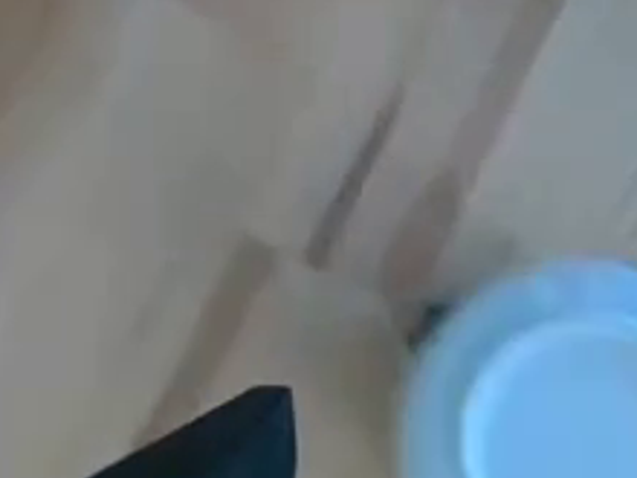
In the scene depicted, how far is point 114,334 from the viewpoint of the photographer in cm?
22.5

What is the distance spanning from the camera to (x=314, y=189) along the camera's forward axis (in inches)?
8.82

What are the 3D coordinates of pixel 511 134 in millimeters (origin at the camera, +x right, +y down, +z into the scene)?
(47, -25, 222)

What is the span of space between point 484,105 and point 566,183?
0.027 meters

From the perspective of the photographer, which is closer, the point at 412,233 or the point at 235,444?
the point at 235,444

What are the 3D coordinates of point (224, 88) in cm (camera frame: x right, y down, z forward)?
(-2.1, -3.5, 22.7)

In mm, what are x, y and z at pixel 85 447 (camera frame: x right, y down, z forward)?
(-51, 47, 223)

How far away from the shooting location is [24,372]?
225mm

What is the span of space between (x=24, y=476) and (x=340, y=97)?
0.367 ft

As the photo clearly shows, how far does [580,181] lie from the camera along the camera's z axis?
22.0cm

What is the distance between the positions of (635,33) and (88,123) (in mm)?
132

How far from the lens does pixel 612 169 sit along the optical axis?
22.0 centimetres

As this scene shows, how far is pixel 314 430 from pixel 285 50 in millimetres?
89

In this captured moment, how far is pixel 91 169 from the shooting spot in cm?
22.8

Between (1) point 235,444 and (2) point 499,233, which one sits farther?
(2) point 499,233

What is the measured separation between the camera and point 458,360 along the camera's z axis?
216 millimetres

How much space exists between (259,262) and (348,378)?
34mm

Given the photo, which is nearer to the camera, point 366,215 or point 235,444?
point 235,444

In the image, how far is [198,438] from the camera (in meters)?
0.093

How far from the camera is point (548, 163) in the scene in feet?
0.725
